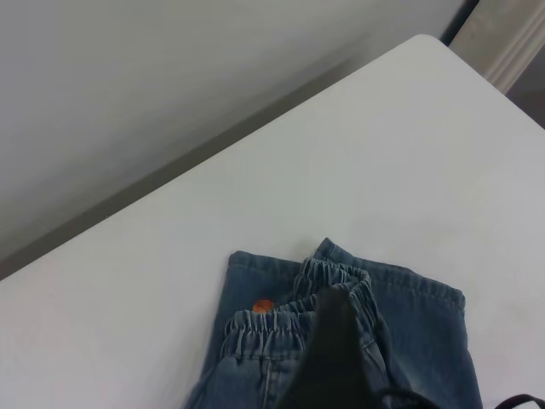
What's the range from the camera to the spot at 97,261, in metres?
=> Looks like 0.484 metres.
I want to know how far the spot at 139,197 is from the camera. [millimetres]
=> It's 641 millimetres away.
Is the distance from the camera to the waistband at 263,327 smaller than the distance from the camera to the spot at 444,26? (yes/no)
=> yes
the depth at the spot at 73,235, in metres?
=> The depth is 0.597 metres.
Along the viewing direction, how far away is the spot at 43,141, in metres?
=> Estimated at 0.450 metres.
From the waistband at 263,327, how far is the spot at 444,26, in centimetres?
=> Around 80.7 centimetres, point to point.
